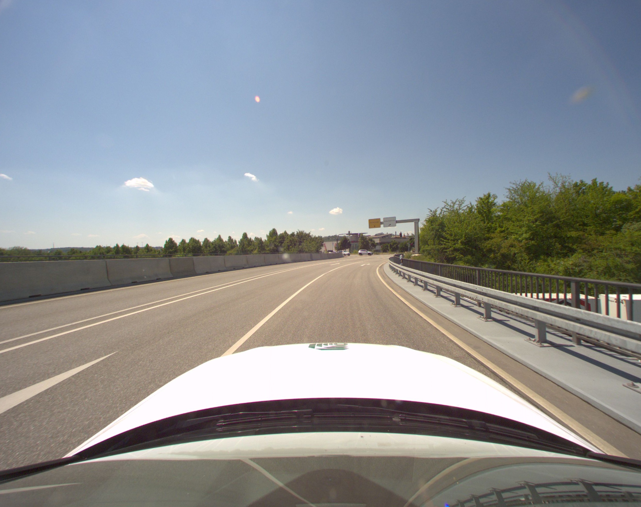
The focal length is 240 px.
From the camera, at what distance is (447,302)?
6825mm

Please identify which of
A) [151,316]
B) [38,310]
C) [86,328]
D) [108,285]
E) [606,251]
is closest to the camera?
[86,328]

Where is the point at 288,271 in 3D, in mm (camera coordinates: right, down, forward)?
(-2900, 1532, 18891)

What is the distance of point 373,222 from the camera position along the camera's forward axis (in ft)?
173

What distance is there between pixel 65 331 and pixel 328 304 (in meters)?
5.81

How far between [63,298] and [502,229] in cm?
4037

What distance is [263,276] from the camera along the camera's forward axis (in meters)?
15.7

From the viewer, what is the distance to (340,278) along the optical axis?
14.7 m

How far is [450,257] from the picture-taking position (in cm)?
3474

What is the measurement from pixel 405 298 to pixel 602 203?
36.8 meters

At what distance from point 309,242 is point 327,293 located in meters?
45.7

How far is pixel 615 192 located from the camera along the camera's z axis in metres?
29.7

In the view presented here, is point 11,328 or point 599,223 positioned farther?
point 599,223

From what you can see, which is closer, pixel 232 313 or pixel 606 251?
pixel 232 313

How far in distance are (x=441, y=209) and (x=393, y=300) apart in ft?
112

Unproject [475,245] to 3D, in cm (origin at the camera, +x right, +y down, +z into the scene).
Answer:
(2229, -95, 3551)

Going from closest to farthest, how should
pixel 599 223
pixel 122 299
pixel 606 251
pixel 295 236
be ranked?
pixel 122 299 → pixel 606 251 → pixel 599 223 → pixel 295 236

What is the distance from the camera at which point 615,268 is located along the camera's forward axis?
22.9 m

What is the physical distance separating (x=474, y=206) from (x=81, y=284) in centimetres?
4185

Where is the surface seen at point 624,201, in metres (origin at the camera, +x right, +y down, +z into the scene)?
(34.56, -5.79, 27.71)

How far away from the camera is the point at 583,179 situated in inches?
1265

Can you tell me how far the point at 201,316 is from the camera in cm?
577

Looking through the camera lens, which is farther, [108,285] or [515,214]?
[515,214]
